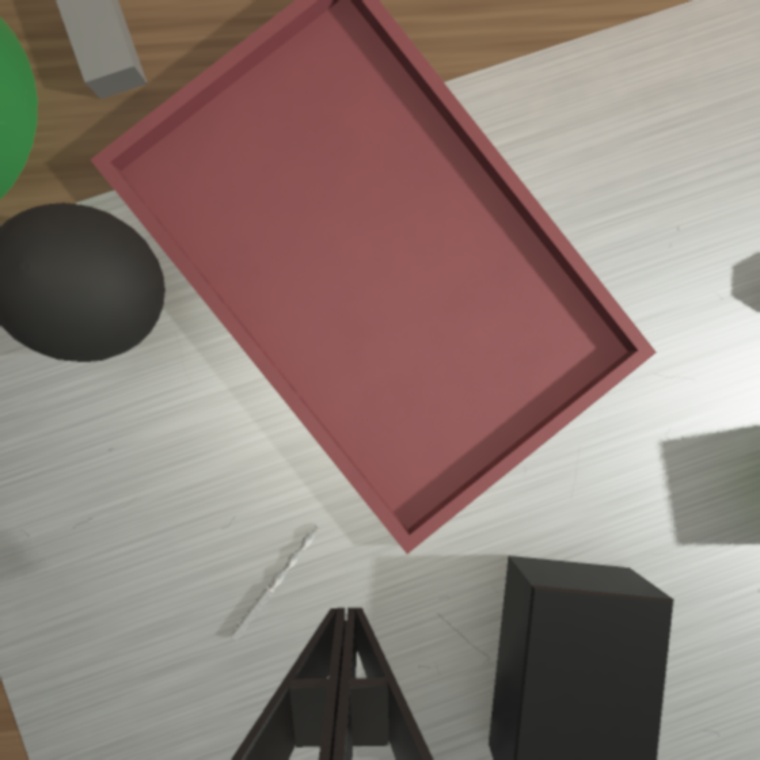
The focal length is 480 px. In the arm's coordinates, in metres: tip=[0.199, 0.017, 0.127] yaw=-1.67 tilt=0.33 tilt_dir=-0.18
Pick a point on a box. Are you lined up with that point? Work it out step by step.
Box: pixel (580, 662)
Spot straight below the gripper: (354, 548)
Error right in the image ≈ 0.070 m
Error up in the image ≈ -0.028 m
Image right, in the arm's axes = (cos(yaw), sin(yaw)) = (cos(-1.67), sin(-1.67)) = (-0.099, -0.995)
Image up, in the arm's axes = (-sin(yaw), cos(yaw)) = (0.995, -0.099)
Move = error right * image right + error up * image up = 0.070 * (-0.099, -0.995) + (-0.028) * (0.995, -0.099) = (-0.035, -0.067) m
Target = tip + move = (0.199, 0.017) + (-0.035, -0.067) = (0.164, -0.050) m
Distance to move = sqrt((-0.035)^2 + (-0.067)^2) = 0.076 m
Lined up (within 0.02 m)? 0.076 >= 0.02, so no
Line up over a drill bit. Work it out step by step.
Drill bit: pixel (272, 586)
Spot straight below the gripper: (354, 548)
Error right in the image ≈ -0.030 m
Error up in the image ≈ -0.012 m
Image right, in the arm's axes = (cos(yaw), sin(yaw)) = (cos(-1.67), sin(-1.67)) = (-0.099, -0.995)
Image up, in the arm's axes = (-sin(yaw), cos(yaw)) = (0.995, -0.099)
Move = error right * image right + error up * image up = -0.030 * (-0.099, -0.995) + (-0.012) * (0.995, -0.099) = (-0.009, 0.031) m
Target = tip + move = (0.199, 0.017) + (-0.009, 0.031) = (0.190, 0.048) m
Distance to move = sqrt((-0.009)^2 + 0.031^2) = 0.032 m
Lined up already (within 0.02 m)? 0.032 >= 0.02, so no
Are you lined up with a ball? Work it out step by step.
Ball: pixel (78, 282)
Spot straight below the gripper: (354, 548)
Error right in the image ≈ -0.071 m
Error up in the image ≈ 0.088 m
Image right, in the arm's axes = (cos(yaw), sin(yaw)) = (cos(-1.67), sin(-1.67)) = (-0.099, -0.995)
Image up, in the arm's axes = (-sin(yaw), cos(yaw)) = (0.995, -0.099)
Move = error right * image right + error up * image up = -0.071 * (-0.099, -0.995) + 0.088 * (0.995, -0.099) = (0.095, 0.062) m
Target = tip + move = (0.199, 0.017) + (0.095, 0.062) = (0.294, 0.079) m
Distance to move = sqrt(0.095^2 + 0.062^2) = 0.113 m
Lined up (within 0.02 m)? 0.113 >= 0.02, so no
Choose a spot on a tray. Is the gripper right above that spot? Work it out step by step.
Tray: pixel (375, 259)
Spot straight below the gripper: (354, 548)
Error right in the image ≈ 0.010 m
Error up in the image ≈ 0.103 m
Image right, in the arm's axes = (cos(yaw), sin(yaw)) = (cos(-1.67), sin(-1.67)) = (-0.099, -0.995)
Image up, in the arm's axes = (-sin(yaw), cos(yaw)) = (0.995, -0.099)
Move = error right * image right + error up * image up = 0.010 * (-0.099, -0.995) + 0.103 * (0.995, -0.099) = (0.101, -0.020) m
Target = tip + move = (0.199, 0.017) + (0.101, -0.020) = (0.300, -0.003) m
Distance to move = sqrt(0.101^2 + (-0.020)^2) = 0.103 m
Lined up (within 0.02 m)? 0.103 >= 0.02, so no
